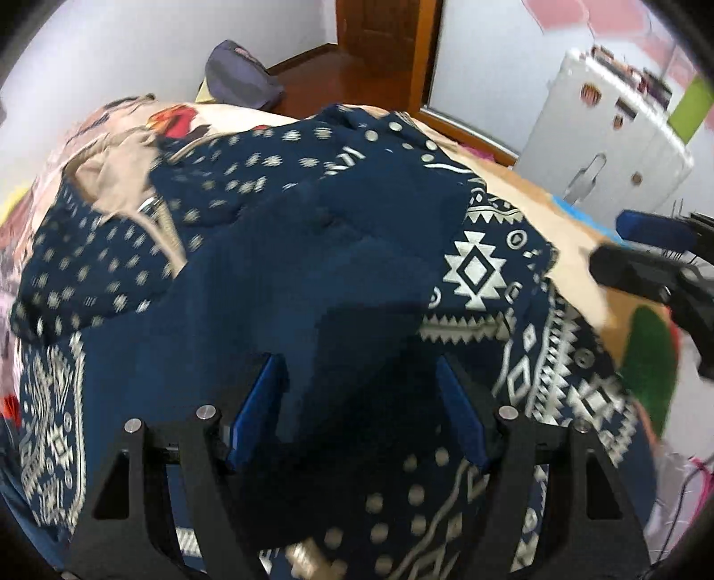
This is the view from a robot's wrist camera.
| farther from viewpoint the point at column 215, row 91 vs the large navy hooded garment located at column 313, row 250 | point at column 215, row 91 |
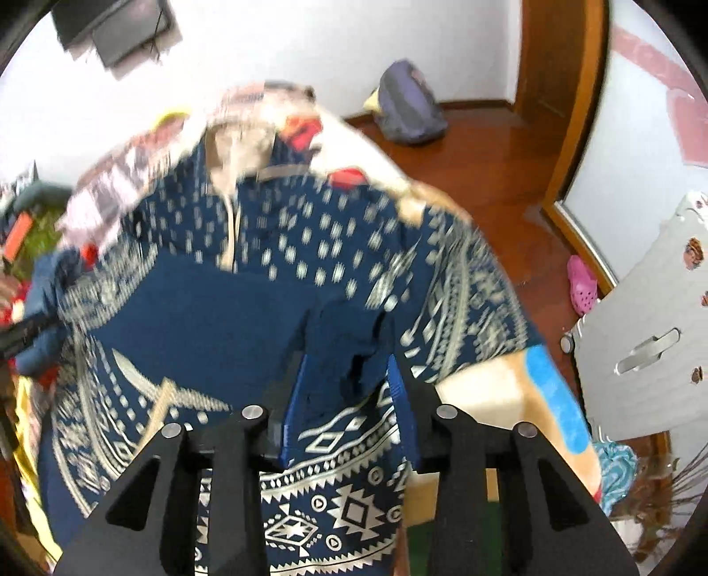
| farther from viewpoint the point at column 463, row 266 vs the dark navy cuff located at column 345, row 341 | point at column 463, row 266 |
